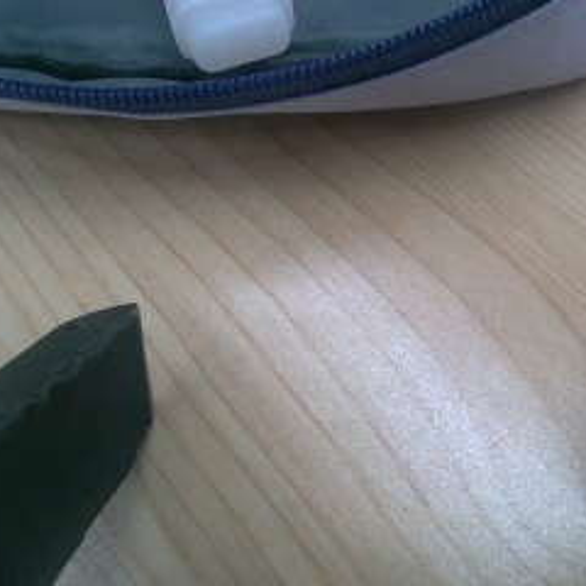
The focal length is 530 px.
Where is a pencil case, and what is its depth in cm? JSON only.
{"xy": [35, 54], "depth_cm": 12.2}
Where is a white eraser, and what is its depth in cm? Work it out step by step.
Location: (230, 30)
Endpoints: (174, 36), (289, 36)
Size in the image = 289 - 174 = 115 px
Real size ≈ 2.4 cm
Distance from the camera = focal length * real size / size in the image = 530 * 2.4 / 115 = 11.1 cm
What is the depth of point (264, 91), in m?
0.088
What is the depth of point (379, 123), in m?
0.127
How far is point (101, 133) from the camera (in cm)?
12.7
